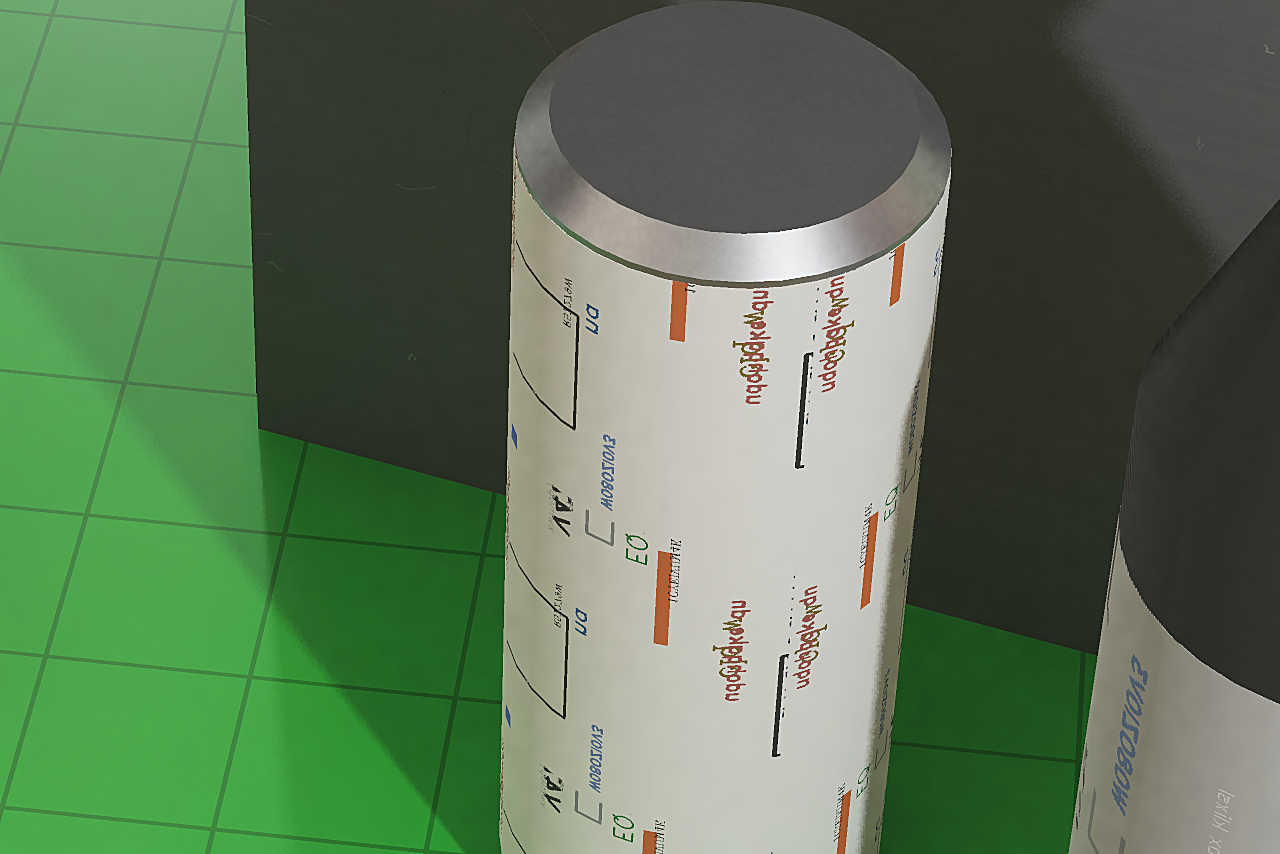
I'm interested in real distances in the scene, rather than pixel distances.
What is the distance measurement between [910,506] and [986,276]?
0.062 metres

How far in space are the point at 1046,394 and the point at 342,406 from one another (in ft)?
0.376

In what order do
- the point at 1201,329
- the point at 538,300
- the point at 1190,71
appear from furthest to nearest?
the point at 1190,71 → the point at 538,300 → the point at 1201,329

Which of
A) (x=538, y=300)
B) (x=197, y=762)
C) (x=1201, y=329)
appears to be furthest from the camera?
(x=197, y=762)

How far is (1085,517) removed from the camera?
64.8 centimetres

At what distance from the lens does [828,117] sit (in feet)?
1.777

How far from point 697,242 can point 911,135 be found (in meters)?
0.033

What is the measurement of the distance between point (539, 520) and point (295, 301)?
0.118m

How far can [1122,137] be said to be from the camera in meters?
0.601

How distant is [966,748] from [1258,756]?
0.468 feet

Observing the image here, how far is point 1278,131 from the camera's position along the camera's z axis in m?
0.592

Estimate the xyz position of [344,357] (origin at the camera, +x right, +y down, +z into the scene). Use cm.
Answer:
(-4.5, -1.0, 67.8)

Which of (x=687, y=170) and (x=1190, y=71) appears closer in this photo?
(x=687, y=170)

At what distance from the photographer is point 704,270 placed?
0.525 m

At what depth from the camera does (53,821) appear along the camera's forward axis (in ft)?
2.077

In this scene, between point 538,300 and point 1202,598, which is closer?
point 1202,598

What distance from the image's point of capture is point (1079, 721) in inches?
25.77

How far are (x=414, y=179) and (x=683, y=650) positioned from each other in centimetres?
11.2

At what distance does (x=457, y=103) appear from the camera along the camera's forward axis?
63.8 cm

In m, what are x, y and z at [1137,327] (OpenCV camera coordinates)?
(0.069, -0.014, 0.621)

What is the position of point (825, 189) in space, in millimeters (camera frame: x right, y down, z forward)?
(22, -28, 531)

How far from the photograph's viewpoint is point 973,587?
66.4cm
